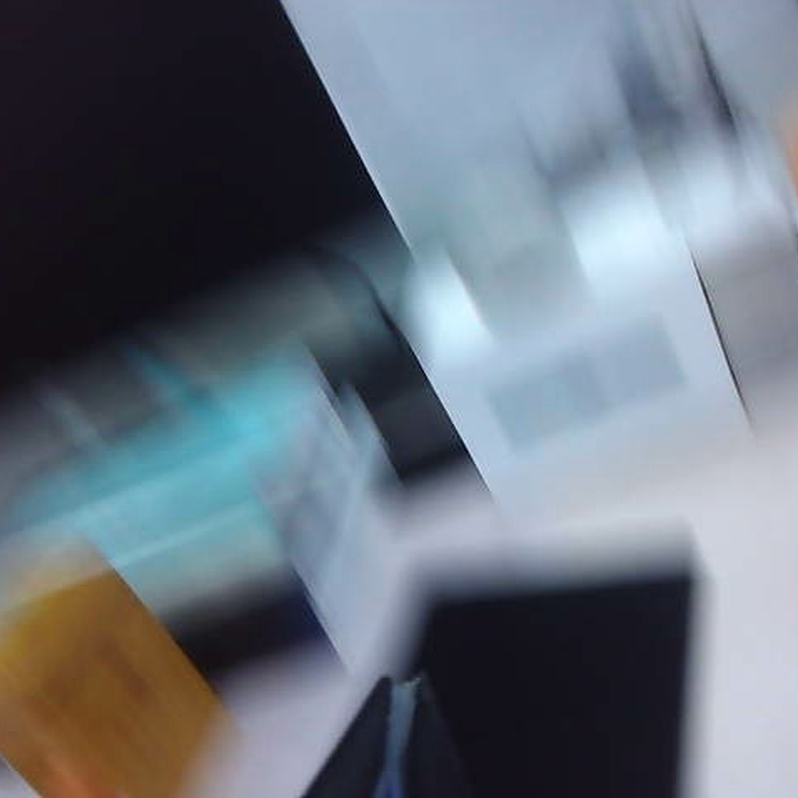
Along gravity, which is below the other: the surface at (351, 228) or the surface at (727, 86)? surface at (727, 86)
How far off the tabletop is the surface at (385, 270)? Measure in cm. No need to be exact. 19
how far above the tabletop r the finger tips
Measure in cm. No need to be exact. 23
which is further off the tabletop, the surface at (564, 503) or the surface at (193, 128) surface at (193, 128)
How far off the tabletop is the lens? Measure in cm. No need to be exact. 30
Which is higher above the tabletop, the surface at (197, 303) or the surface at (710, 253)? surface at (197, 303)
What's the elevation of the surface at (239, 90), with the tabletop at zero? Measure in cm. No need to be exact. 31
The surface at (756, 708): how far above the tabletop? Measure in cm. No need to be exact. 0
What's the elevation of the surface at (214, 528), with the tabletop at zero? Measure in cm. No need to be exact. 10
